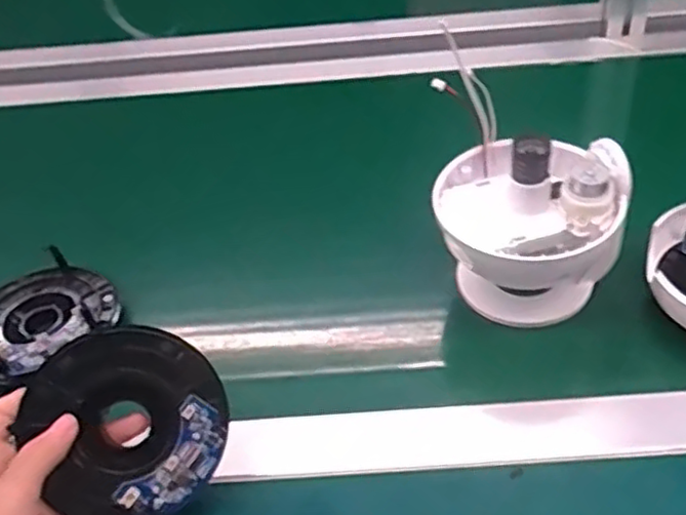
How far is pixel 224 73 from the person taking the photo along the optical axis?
0.792 meters

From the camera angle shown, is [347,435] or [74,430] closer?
[74,430]

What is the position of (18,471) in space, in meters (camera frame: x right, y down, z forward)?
(-0.152, 0.101, 0.341)

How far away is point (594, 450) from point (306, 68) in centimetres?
55.6

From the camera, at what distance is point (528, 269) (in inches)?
16.32

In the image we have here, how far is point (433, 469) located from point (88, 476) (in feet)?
0.600

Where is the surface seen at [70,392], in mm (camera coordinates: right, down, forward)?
(-142, 71, 380)

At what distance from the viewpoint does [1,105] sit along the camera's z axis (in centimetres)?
78.6

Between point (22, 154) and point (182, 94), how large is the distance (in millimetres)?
194

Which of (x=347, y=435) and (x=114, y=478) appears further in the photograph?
(x=347, y=435)

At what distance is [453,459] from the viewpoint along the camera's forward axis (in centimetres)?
38.8

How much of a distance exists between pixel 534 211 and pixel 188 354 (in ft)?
0.739

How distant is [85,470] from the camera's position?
0.371m

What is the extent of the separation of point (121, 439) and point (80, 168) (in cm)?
51.1

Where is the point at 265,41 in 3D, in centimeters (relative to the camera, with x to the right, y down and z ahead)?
(-8.6, -24.3, 81.3)

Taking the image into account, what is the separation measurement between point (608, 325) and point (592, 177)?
113 millimetres

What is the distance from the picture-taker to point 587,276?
1.547 feet

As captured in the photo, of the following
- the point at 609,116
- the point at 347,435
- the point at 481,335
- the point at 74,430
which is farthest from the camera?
the point at 609,116

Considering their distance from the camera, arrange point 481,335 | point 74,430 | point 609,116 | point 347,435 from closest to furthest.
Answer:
point 74,430 < point 347,435 < point 481,335 < point 609,116

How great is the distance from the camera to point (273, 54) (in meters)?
0.815

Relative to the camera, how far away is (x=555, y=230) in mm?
428

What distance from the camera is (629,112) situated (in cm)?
78.0

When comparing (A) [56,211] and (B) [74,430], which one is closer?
(B) [74,430]
